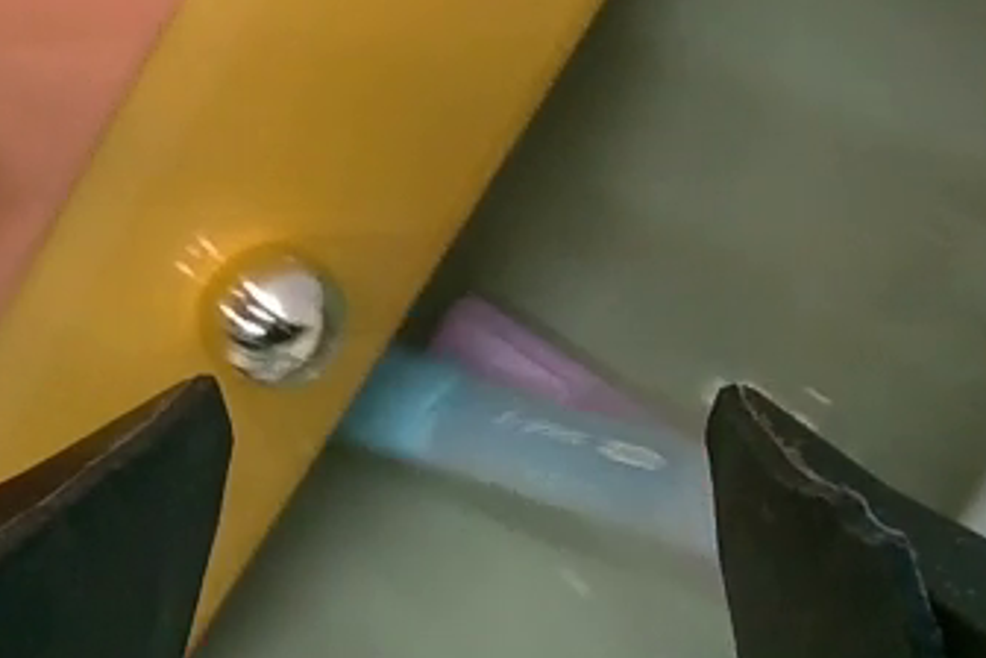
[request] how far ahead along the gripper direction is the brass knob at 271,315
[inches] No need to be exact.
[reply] About 1 in.
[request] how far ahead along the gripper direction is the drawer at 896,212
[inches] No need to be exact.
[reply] About 2 in.
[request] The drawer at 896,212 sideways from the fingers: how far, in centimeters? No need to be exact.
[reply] 7 cm to the right, approximately.
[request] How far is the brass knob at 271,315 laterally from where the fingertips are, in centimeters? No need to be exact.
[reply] That's 3 cm to the left.
